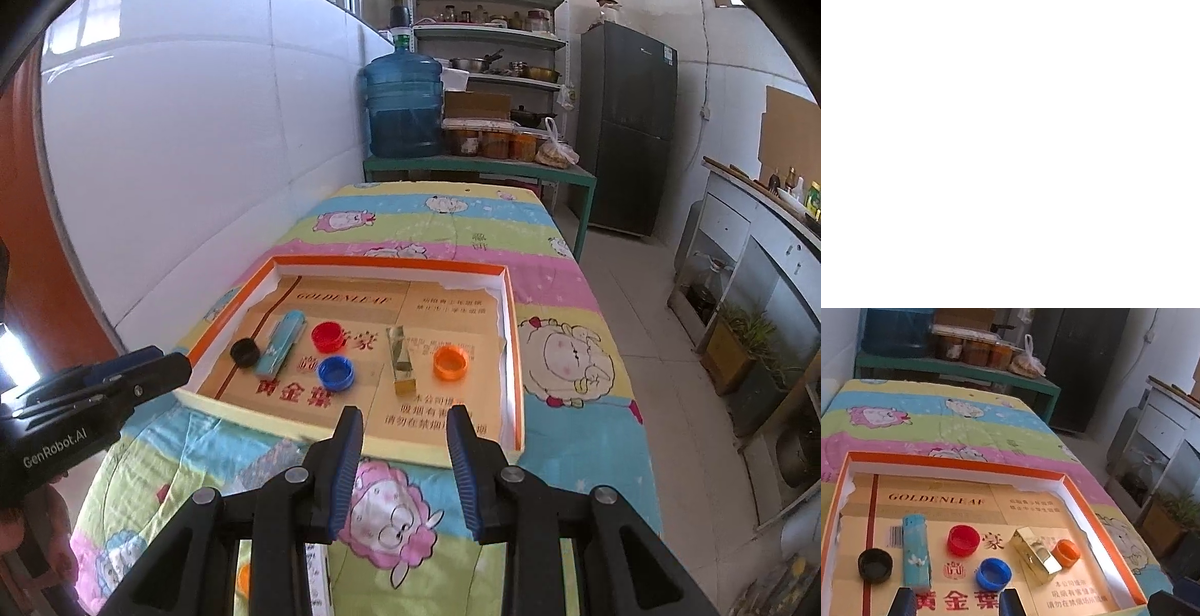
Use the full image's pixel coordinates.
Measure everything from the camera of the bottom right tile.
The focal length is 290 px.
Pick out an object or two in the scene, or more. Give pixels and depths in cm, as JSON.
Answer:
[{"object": "orange-rimmed box lid", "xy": [965, 463], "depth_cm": 36.6}]

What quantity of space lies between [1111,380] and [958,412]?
2148 mm

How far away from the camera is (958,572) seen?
244mm

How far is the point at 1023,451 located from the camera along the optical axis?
1.726 ft

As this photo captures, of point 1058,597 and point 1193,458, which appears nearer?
point 1058,597

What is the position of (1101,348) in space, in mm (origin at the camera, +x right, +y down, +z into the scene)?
(741, -923, 2133)

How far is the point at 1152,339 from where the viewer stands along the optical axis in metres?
2.008

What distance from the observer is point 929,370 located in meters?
1.002

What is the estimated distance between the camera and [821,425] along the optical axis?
41.4 cm

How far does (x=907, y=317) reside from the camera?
3.035ft

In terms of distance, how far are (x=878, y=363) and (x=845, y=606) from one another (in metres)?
0.937

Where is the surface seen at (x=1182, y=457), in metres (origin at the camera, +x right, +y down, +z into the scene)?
(0.882, -0.068, 1.304)

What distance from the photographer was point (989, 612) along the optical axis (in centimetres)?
21.8

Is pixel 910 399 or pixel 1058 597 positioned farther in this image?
pixel 910 399

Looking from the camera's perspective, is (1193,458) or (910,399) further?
(1193,458)

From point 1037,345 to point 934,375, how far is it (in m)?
1.308

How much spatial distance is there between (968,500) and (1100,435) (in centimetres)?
231.6

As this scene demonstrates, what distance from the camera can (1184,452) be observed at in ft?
4.231
